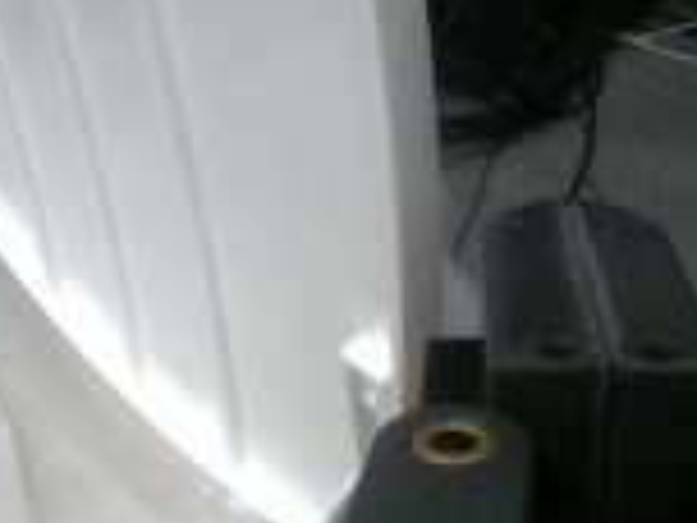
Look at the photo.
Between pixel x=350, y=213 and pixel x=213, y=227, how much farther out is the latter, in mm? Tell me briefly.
40 millimeters, approximately.
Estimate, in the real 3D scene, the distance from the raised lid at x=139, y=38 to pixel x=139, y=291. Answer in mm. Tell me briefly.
Around 73 millimeters, point to point.
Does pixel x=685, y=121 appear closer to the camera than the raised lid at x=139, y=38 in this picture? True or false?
false
